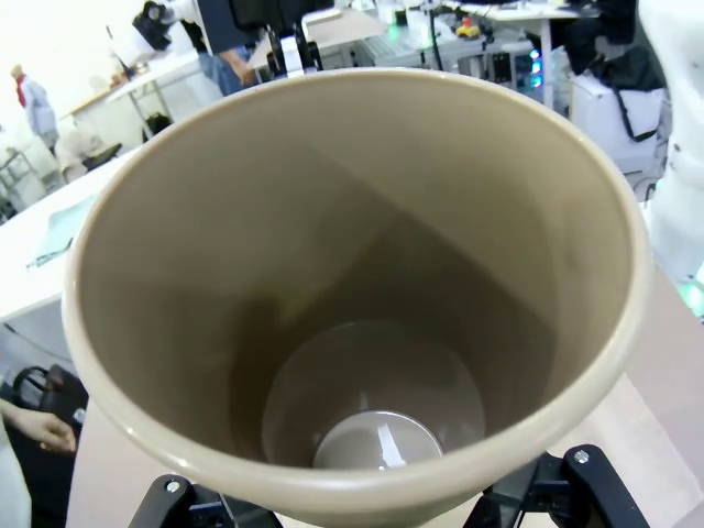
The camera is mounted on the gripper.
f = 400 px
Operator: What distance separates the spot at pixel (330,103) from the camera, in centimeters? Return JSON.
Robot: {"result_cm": 10.3}
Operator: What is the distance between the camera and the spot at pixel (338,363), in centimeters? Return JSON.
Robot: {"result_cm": 13.6}
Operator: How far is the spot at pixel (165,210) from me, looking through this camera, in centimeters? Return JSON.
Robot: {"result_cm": 9.0}
